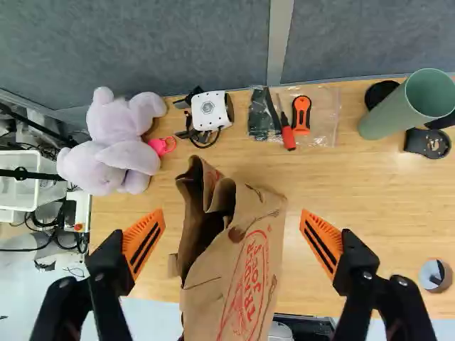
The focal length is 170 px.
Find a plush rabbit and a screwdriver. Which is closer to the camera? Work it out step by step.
Plush rabbit: at (114, 161), depth ≈ 36.2 cm
Screwdriver: at (286, 131), depth ≈ 44.8 cm
Compare the depths: 36.2 < 44.8
Answer: plush rabbit
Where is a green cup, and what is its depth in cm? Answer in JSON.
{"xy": [424, 99], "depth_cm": 32.0}
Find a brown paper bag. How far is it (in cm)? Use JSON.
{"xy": [228, 264], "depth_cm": 20.0}
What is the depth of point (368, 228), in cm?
41.6
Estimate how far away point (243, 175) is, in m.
0.474
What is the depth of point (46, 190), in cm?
60.4
